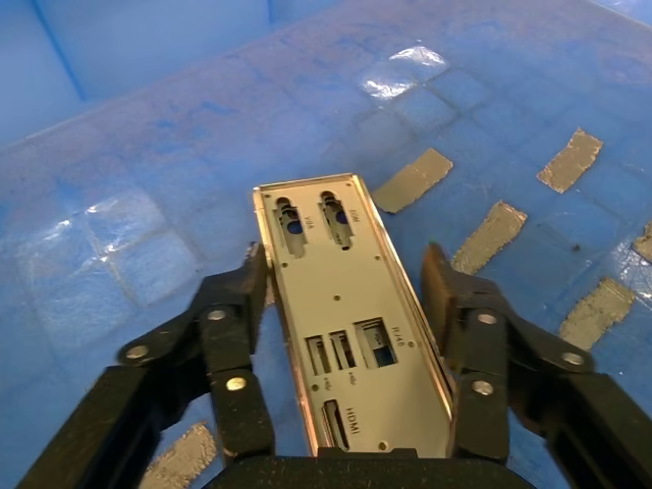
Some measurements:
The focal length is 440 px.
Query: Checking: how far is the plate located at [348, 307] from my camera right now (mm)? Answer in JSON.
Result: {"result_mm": 150}
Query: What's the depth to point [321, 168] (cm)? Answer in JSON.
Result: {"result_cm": 20.4}
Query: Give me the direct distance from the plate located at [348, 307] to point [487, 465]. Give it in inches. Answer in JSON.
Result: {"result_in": 3.2}
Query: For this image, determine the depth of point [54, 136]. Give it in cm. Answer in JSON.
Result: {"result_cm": 21.6}
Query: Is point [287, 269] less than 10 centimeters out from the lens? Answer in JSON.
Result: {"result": false}
